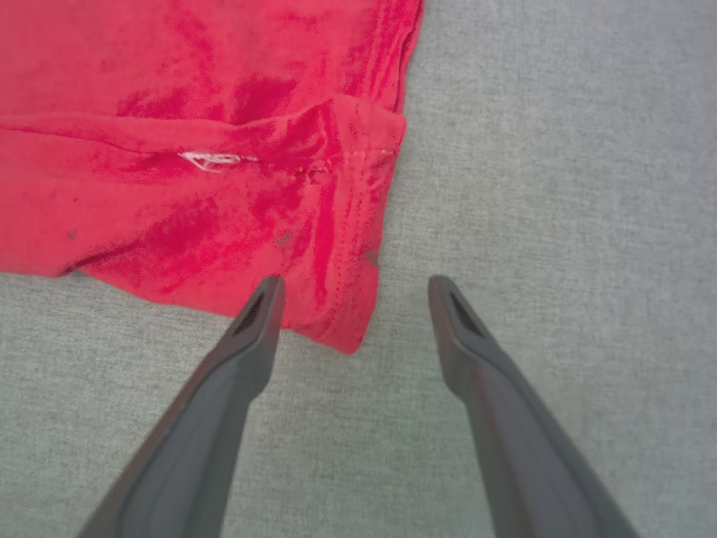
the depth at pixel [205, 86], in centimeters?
15 cm
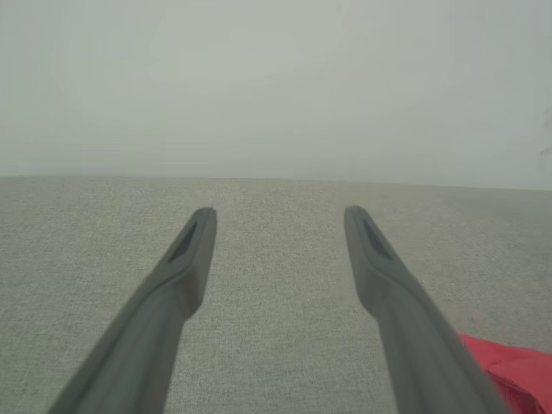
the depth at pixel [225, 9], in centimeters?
53 cm
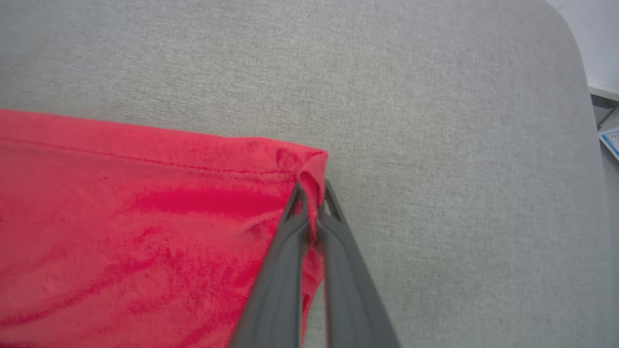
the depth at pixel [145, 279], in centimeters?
15 cm
